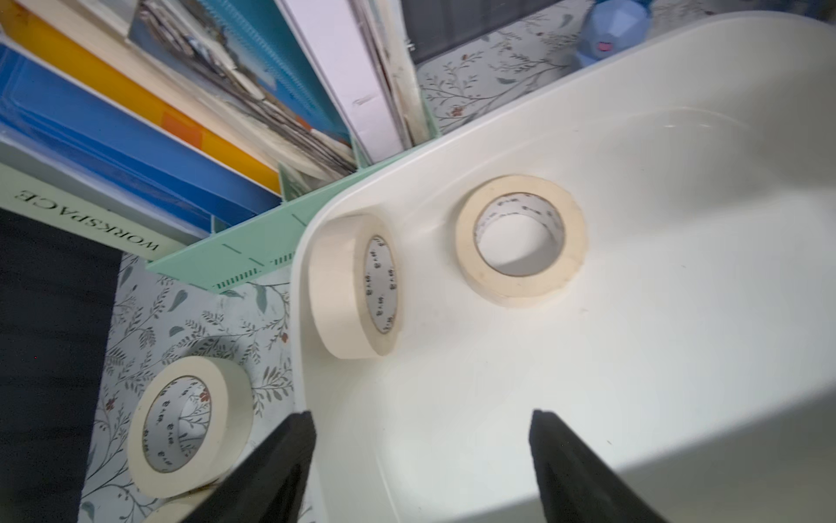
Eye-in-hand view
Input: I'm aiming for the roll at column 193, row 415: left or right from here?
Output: Looks like left.
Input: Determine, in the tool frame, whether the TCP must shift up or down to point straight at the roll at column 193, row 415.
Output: Go down.
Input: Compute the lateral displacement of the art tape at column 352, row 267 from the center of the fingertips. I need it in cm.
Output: Close to 4.6 cm left.
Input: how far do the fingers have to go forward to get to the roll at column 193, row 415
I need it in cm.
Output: Still 15.7 cm.
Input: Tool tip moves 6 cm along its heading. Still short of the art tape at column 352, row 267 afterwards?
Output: yes
